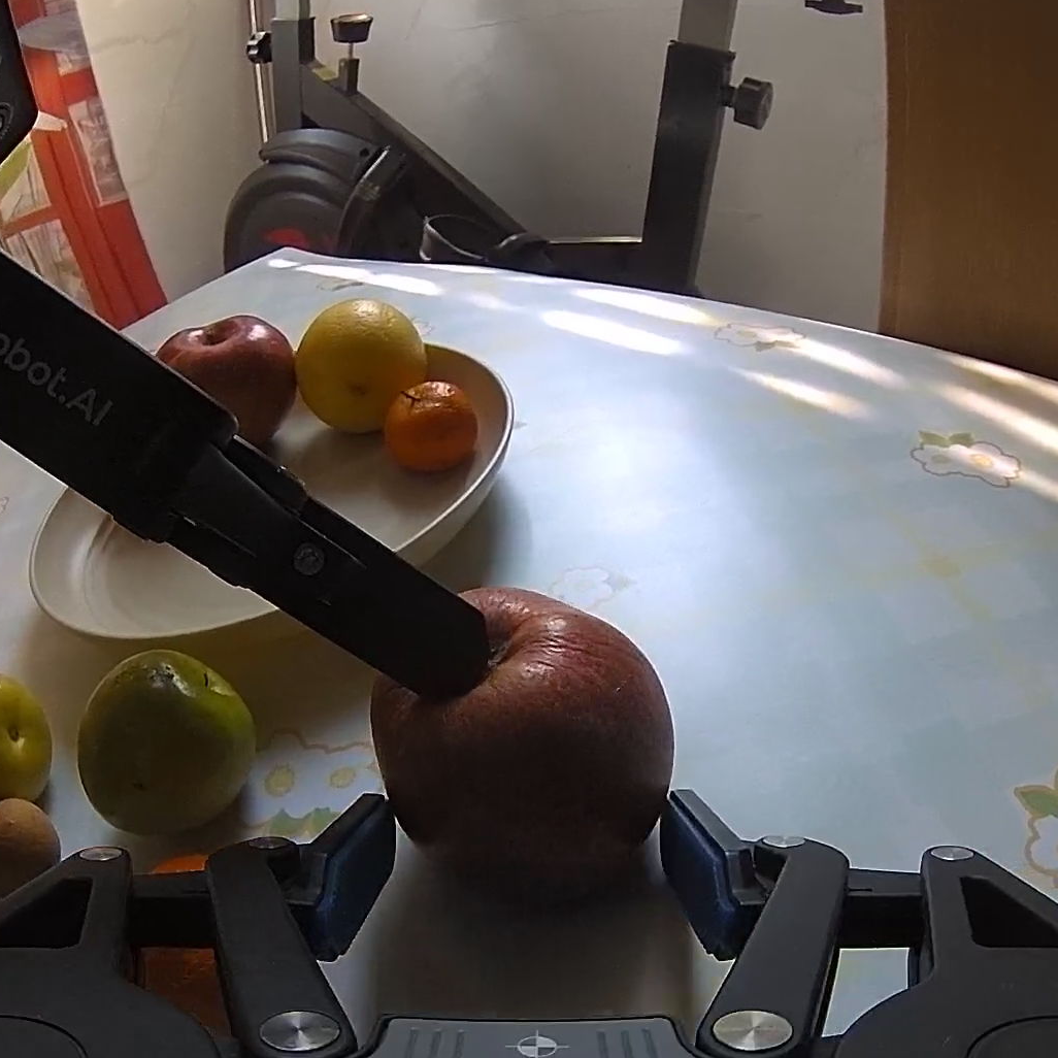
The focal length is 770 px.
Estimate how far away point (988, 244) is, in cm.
31.7
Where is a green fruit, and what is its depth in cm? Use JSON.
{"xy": [164, 744], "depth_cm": 16.7}
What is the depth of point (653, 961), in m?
0.150
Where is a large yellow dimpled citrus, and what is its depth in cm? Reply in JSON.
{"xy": [359, 353], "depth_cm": 28.6}
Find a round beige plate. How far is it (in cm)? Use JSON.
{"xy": [101, 581], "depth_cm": 27.0}
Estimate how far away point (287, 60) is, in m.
0.807
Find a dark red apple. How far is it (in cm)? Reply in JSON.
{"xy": [531, 781], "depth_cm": 11.9}
